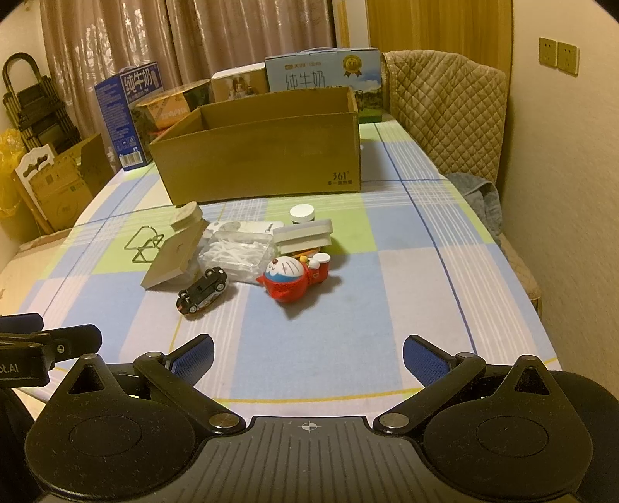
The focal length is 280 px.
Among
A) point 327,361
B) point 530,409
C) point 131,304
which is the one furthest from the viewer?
point 131,304

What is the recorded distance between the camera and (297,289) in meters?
0.269

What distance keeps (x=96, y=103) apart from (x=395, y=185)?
197.0 cm

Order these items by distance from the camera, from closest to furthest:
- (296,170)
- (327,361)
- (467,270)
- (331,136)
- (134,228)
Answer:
(327,361)
(467,270)
(331,136)
(296,170)
(134,228)

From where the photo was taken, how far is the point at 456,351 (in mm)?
222

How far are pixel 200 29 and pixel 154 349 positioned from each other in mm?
1641

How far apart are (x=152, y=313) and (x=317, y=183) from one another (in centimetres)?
29.4

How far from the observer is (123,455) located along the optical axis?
0.127ft

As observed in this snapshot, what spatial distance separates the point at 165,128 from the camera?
0.597 m

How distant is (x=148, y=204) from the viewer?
503mm

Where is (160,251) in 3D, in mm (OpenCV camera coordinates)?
(-202, -23, 358)

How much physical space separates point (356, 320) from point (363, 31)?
848 millimetres

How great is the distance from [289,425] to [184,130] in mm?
571

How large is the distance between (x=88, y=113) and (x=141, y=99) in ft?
4.592

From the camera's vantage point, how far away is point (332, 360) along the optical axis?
0.778 feet

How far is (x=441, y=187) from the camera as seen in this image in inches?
16.73

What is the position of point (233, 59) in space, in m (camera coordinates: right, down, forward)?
(-0.423, -1.171, 1.271)

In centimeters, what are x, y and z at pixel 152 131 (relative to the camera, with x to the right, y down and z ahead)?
(-39.7, -34.8, 59.9)

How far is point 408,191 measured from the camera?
1.380 feet

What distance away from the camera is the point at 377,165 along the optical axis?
1.601 feet

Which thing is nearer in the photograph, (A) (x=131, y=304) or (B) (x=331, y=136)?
(A) (x=131, y=304)

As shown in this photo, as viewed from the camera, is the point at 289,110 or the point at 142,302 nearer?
the point at 142,302

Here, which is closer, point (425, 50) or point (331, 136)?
point (331, 136)
